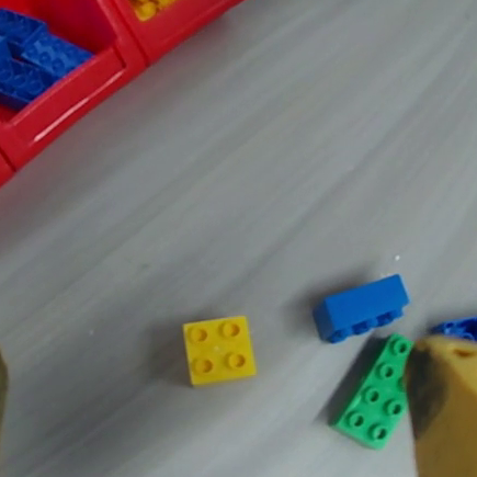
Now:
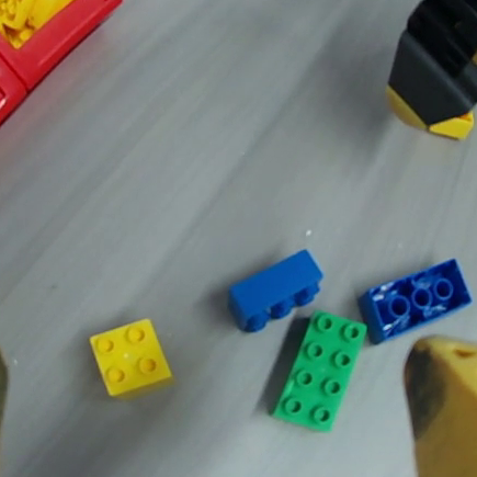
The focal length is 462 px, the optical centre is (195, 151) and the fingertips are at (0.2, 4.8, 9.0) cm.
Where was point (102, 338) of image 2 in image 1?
[196, 327]
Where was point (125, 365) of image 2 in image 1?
[213, 357]
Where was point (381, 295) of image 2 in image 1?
[450, 329]
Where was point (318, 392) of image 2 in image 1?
[381, 410]
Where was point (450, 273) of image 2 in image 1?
out of view
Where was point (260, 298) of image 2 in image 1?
[350, 314]
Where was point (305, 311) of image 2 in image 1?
[381, 332]
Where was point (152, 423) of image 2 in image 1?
[219, 415]
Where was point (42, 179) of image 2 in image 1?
[149, 156]
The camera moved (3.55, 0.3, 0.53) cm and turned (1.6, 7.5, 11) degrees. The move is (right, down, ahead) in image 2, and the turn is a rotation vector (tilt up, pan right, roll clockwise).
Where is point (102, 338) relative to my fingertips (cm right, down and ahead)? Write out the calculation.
In image 1: (196, 327)
Lens distortion: too large to triangulate
Depth by eye ≈ 20.7 cm
Right of the camera ≈ -4.6 cm
Down from the camera ≈ 9.1 cm
Offset = (right, down, depth) − fingertips = (-4.6, 9.1, 20.7) − (0.2, 4.8, 9.0) = (-4.8, 4.3, 11.7) cm
If I closed now, would that point be between the fingertips? no
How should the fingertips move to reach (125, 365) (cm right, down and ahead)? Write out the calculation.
In image 1: (213, 357)
Lens distortion: too large to triangulate
Depth by eye ≈ 20.1 cm
Right of the camera ≈ -3.4 cm
Down from the camera ≈ 10.3 cm
Offset = (right, down, depth) − fingertips = (-3.4, 10.3, 20.1) − (0.2, 4.8, 9.0) = (-3.6, 5.5, 11.1) cm
If I closed now, would that point be between the fingertips? no
